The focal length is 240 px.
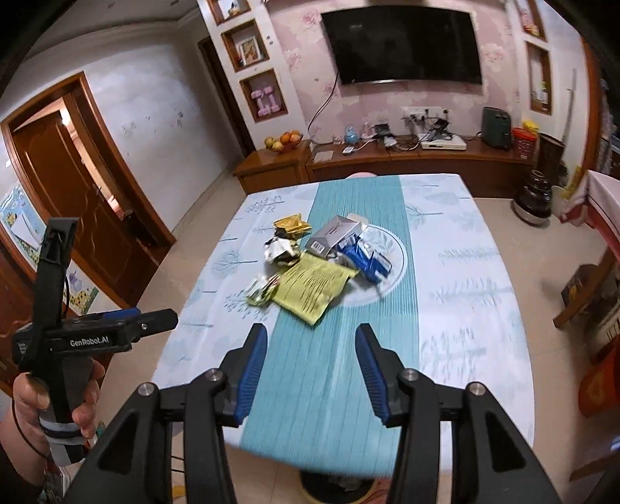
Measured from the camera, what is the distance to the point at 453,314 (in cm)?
30.6

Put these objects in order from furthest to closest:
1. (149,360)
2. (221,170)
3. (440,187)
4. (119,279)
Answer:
1. (221,170)
2. (119,279)
3. (149,360)
4. (440,187)

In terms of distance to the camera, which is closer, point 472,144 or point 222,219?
point 472,144

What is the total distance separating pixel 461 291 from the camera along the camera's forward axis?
0.33 metres

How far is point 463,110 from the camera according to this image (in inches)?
49.53

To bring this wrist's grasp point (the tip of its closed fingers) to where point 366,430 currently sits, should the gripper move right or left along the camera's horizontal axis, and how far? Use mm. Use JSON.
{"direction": "right", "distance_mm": 70}

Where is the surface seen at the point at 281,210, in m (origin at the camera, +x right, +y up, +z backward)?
(-0.077, 0.154, -0.619)

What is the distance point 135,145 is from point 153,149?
23.5 cm

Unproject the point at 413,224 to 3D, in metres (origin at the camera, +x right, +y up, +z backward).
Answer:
(0.215, 0.090, -0.453)

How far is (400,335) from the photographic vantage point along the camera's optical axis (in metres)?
0.31

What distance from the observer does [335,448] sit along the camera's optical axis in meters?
0.23

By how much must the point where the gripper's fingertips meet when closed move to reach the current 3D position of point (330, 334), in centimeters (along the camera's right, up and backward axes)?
(3.0, -6.3, -21.7)

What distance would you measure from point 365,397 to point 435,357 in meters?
0.11

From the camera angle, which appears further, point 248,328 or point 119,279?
point 119,279

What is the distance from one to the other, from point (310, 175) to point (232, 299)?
136.8cm

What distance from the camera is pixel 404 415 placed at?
6.3 cm

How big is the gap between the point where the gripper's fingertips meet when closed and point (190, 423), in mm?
85

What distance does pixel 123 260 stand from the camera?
186.3cm

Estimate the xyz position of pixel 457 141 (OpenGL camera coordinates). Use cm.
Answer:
(104.4, 89.1, -125.5)

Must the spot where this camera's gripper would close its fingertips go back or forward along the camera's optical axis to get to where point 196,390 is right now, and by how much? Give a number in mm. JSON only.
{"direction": "back", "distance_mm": 62}

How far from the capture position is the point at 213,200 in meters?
2.55

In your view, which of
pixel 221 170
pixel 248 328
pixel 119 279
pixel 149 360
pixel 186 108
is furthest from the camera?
pixel 221 170

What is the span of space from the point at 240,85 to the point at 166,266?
5.521 ft

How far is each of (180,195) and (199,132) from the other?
93.4cm

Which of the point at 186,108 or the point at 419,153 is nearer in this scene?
the point at 419,153

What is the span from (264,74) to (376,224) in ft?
5.42

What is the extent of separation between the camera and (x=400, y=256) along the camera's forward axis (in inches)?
16.02
